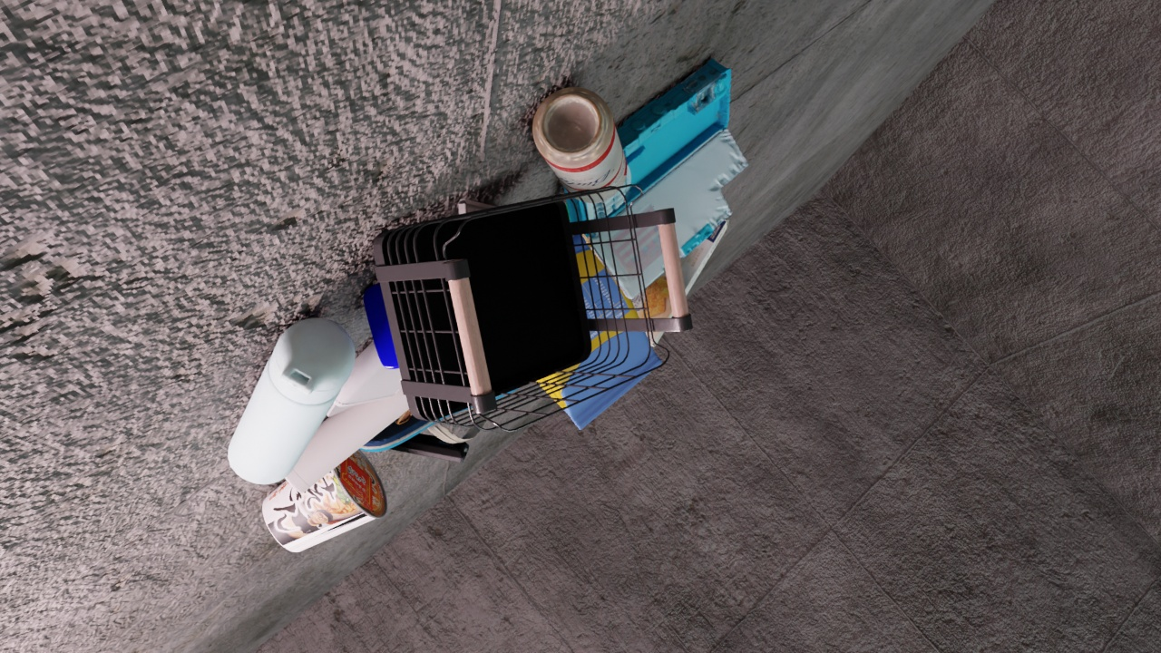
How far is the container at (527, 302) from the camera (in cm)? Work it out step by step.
Opposite edges: (390, 332), (679, 266)
True size across the line of sight ≈ 24.7 cm
Size in the image = √((679 - 390)² + (332 - 266)²) = 296 px
Focal length ≈ 830 px
Depth = focal length · true size / size in the image = 830 · 24.7 / 296 = 69.3 cm
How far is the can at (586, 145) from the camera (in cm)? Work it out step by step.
Opposite edges: (579, 87), (579, 191)
True size across the line of sight ≈ 9.3 cm
Size in the image = 191 - 87 = 104 px
Depth = focal length · true size / size in the image = 830 · 9.3 / 104 = 74.2 cm
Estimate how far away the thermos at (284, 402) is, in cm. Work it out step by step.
Opposite edges: (332, 320), (251, 483)
True size across the line of sight ≈ 16.3 cm
Size in the image = √((332 - 251)² + (483 - 320)²) = 182 px
Depth = focal length · true size / size in the image = 830 · 16.3 / 182 = 74.3 cm
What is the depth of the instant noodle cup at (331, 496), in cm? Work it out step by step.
Opposite edges: (267, 528), (380, 478)
True size across the line of sight ≈ 16.3 cm
Size in the image = √((380 - 267)² + (528 - 478)²) = 124 px
Depth = focal length · true size / size in the image = 830 · 16.3 / 124 = 109.1 cm
